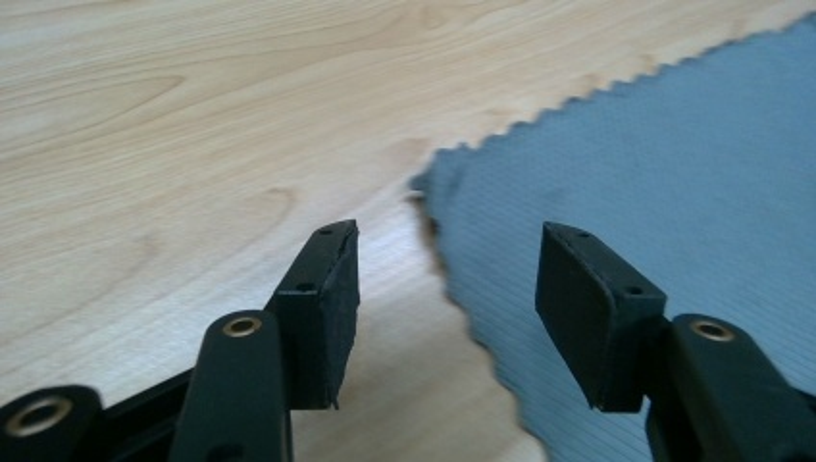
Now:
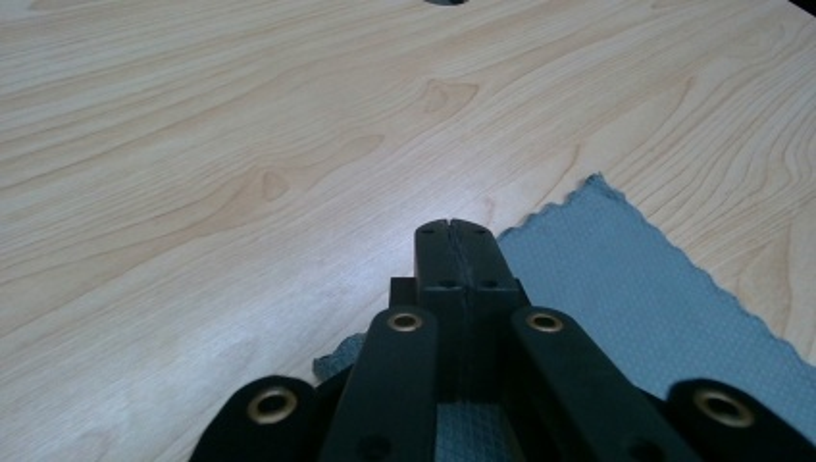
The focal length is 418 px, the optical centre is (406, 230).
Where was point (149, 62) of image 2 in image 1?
out of view
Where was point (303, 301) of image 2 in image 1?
[467, 114]
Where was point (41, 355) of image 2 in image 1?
[227, 122]
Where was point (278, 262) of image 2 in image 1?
[441, 79]
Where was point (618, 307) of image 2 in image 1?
[791, 165]
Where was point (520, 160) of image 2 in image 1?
[678, 27]
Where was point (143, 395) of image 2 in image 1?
[321, 167]
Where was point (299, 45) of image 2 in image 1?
out of view
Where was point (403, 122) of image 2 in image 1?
out of view
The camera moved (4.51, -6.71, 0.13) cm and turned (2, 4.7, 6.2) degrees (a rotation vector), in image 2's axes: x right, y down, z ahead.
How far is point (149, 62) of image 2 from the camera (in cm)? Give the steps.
Match in image 1: out of view, so can't triangulate
Depth by eye ≈ 21.1 cm
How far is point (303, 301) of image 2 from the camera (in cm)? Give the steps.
Match in image 1: (467, 114)
Lens distortion: small
Corrected for the turn = (467, 114) rotated by (-2, -4.7, -6.2) degrees = (420, 126)
Parallax in y = 126 - 301 = -175 px
Pixels from centre = 126 - 230 = -104 px
Depth = (focal length · move down - pixels from centre · move ahead) / parallax = (418 · (-6.71) - (-104) · 0.13) / (-175) = (-2804.78 - (-13.52)) / (-175) = -2791.26 / (-175) = 16.0 cm
